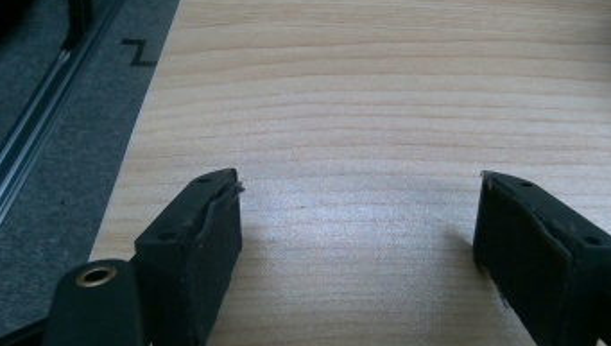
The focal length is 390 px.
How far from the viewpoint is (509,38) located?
0.146 metres

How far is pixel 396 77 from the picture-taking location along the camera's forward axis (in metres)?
0.137

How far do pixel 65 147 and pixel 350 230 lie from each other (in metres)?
1.004

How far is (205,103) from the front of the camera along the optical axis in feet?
0.439

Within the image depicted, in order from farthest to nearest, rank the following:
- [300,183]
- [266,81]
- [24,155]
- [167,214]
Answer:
[24,155] → [266,81] → [300,183] → [167,214]

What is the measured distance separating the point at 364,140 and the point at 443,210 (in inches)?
1.28

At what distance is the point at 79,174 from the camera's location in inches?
35.12

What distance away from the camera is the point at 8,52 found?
108.6 centimetres

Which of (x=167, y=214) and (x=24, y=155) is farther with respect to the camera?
(x=24, y=155)

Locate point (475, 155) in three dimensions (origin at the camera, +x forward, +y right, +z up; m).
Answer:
(0.120, 0.054, 0.006)

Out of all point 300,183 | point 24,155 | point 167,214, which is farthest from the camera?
point 24,155

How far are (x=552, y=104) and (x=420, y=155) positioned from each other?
0.052 meters

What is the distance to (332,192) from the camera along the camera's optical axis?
0.115 m

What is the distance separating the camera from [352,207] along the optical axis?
0.113 meters

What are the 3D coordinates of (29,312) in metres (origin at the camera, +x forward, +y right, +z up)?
(0.744, -0.515, -0.262)

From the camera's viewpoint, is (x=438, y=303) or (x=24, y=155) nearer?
(x=438, y=303)

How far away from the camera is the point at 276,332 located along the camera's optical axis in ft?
0.317

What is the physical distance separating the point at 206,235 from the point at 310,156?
55 mm

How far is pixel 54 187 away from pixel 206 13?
892 mm

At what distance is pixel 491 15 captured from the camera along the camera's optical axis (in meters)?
0.152

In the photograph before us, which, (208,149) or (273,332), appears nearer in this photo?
(273,332)

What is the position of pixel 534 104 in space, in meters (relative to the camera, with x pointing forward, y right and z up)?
(0.129, 0.079, 0.023)

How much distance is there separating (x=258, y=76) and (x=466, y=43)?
0.079m
